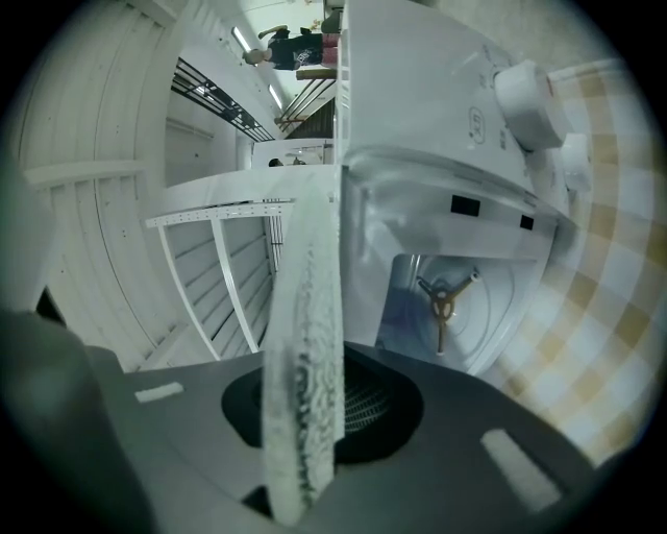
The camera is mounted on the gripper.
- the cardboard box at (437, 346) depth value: Not visible
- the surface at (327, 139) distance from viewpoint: 231.9 cm
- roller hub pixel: (443, 306)
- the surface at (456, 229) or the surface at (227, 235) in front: The surface at (456, 229)
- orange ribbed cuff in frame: No
